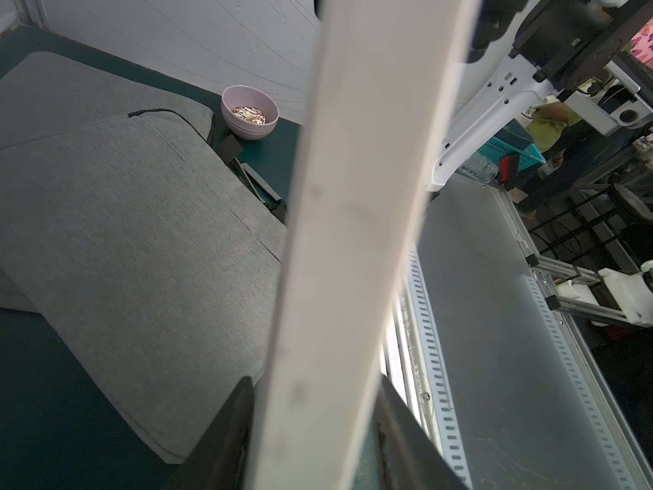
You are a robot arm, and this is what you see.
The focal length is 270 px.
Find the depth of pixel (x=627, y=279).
About 75.6 cm from the camera.

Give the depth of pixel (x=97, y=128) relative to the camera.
36.4 cm or so.

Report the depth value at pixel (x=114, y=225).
Around 31.2 cm.

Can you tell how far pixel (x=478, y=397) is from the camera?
I'd say 49.1 cm.

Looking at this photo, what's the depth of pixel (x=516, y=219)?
Roughly 89.5 cm from the viewpoint.

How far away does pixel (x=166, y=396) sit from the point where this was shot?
Around 27.4 cm.

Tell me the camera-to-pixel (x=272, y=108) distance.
About 56.9 cm from the camera.

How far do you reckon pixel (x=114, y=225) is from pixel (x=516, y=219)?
Roughly 103.3 cm in a straight line.

